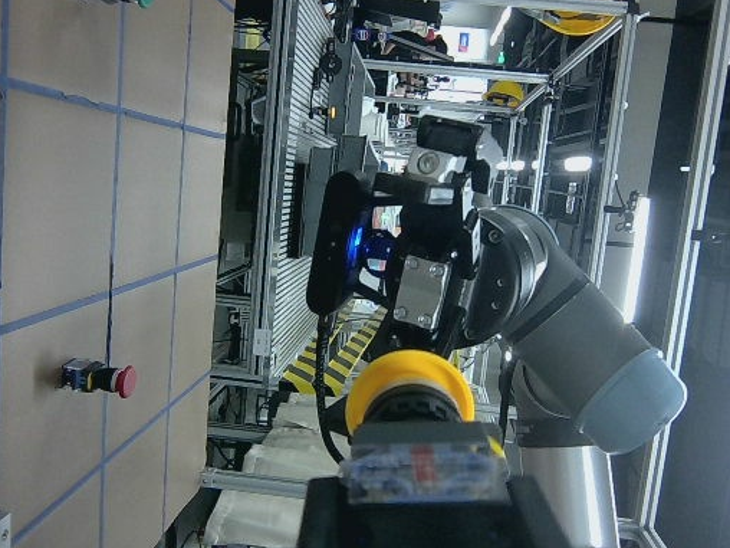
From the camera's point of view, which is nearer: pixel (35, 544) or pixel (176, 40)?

Pixel (35, 544).

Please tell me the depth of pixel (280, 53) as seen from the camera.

About 75.0 inches.

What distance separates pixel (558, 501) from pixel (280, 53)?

About 64.5 inches.

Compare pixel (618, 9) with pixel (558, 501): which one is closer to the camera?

Pixel (558, 501).

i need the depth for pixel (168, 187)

About 41.8 inches.

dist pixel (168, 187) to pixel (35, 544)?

About 21.3 inches.

